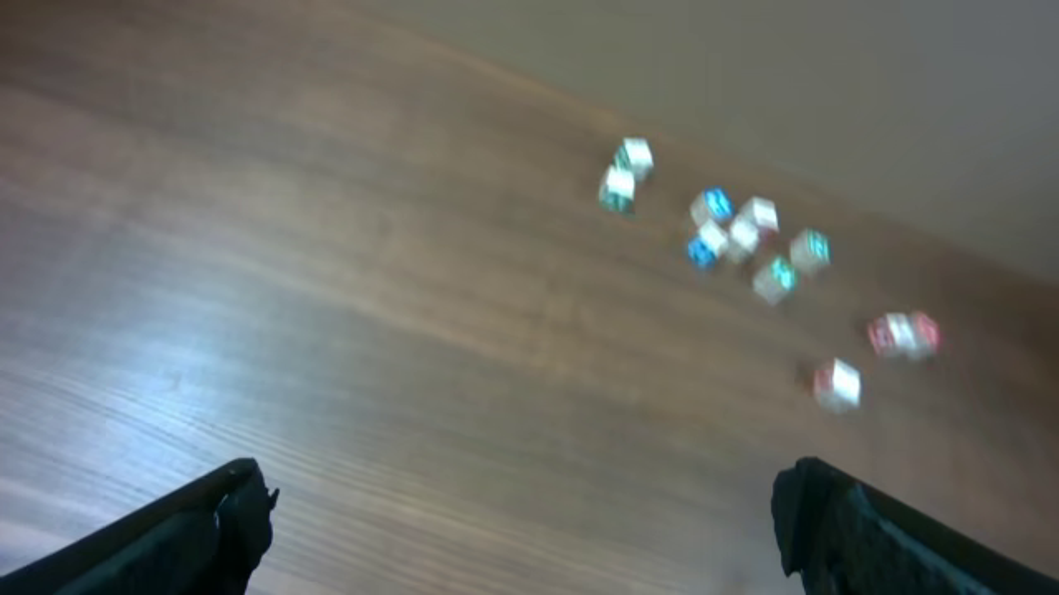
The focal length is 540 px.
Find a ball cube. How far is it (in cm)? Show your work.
Pixel: (619, 182)
Opposite edges: (615, 211), (619, 170)
Span in the image = √((619 - 615)² + (211 - 170)²) = 41 px
Physical span ≈ 4.5 cm
Distance = focal length · physical span / span in the image = 540 · 4.5 / 41 = 59.3 cm
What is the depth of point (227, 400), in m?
0.406
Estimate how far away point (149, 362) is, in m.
0.404
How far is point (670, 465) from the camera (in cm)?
47.7
